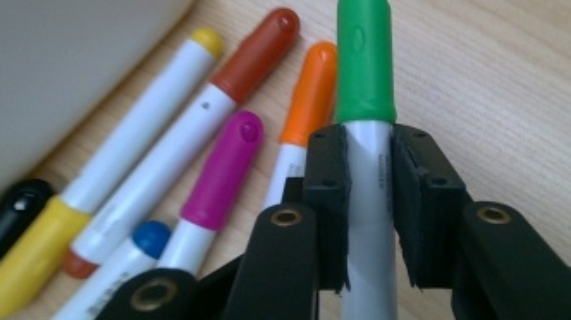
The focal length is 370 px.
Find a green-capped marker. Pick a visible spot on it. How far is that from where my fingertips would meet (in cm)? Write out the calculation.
Where the fingertips would meet: pixel (364, 157), depth ≈ 11.2 cm
Green-capped marker: pixel (365, 52), depth ≈ 10.1 cm
Forward = object depth - fingertip depth = 10.1 - 11.2 = -1.1 cm
Right of the fingertips ≈ -0.1 cm
Down from the fingertips ≈ -2.9 cm
Distance = √(forward² + right² + down²) = √((-1.1)² + (-0.1)² + (-2.9)²) = 3.1 cm
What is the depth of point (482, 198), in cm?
14.7
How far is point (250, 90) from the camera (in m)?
0.159
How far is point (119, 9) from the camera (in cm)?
13.6
